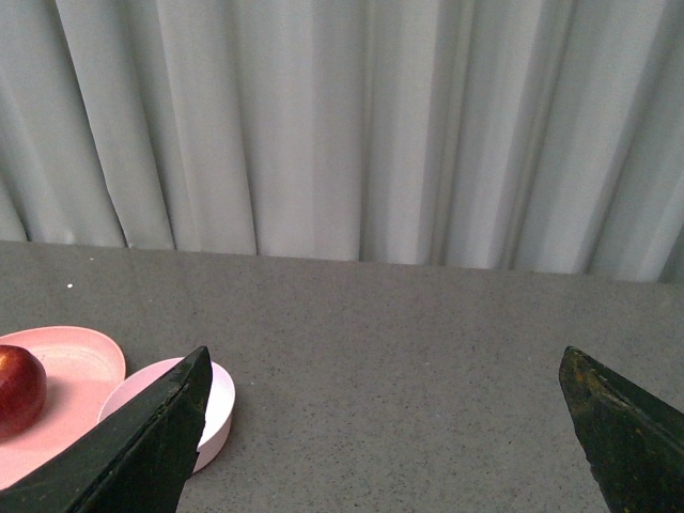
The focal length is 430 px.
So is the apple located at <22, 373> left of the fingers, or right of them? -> left
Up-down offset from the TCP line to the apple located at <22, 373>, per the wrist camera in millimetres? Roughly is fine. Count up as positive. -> -228
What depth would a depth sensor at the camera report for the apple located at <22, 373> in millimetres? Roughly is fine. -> 407
